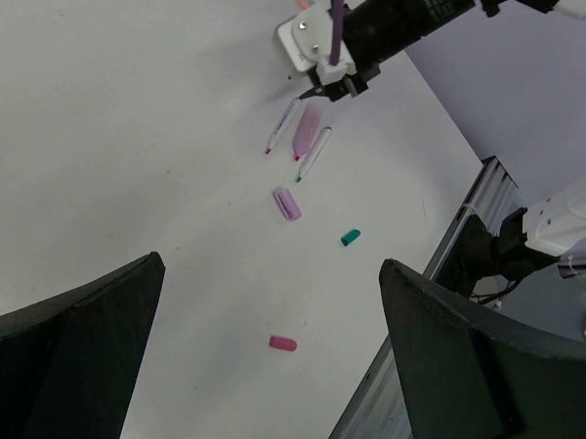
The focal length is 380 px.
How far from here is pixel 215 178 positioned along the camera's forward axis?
0.452m

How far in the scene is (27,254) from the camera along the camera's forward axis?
0.332m

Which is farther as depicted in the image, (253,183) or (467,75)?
(467,75)

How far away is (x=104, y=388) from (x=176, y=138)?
37.3 cm

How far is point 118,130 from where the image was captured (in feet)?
1.326

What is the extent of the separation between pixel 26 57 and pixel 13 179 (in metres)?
0.130

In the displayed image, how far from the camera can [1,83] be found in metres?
0.356

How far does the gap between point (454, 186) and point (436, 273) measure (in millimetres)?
195

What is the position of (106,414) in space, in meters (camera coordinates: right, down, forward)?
(-0.052, 0.054, 0.104)

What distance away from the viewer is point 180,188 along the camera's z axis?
0.425 meters

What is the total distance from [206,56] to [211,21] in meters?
0.057

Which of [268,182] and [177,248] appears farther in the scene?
[268,182]

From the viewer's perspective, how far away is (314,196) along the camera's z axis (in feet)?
1.730

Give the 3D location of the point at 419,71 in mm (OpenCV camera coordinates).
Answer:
(250, -292, 757)

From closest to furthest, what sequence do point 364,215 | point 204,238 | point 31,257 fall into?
point 31,257, point 204,238, point 364,215

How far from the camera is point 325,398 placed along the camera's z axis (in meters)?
0.457

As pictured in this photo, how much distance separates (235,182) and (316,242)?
0.438ft

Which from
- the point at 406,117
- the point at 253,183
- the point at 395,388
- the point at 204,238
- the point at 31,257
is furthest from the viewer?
the point at 406,117

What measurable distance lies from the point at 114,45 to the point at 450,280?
0.584m

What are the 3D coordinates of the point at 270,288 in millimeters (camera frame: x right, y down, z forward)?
(-27, 82, 455)

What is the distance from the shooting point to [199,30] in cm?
49.5

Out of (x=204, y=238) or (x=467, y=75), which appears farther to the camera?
(x=467, y=75)

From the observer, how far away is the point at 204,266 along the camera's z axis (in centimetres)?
41.8
